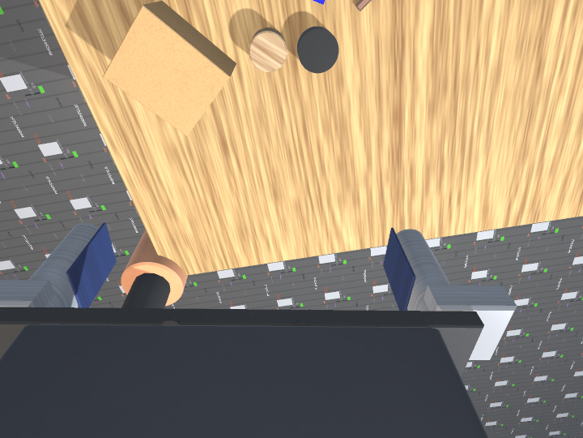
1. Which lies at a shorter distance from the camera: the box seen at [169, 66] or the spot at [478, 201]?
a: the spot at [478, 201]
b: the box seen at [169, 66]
b: the box seen at [169, 66]
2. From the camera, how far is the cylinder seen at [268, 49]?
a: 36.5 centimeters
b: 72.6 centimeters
a: 36.5 centimeters
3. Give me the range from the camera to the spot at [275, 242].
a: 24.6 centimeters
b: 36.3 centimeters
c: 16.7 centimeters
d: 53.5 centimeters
d: 53.5 centimeters
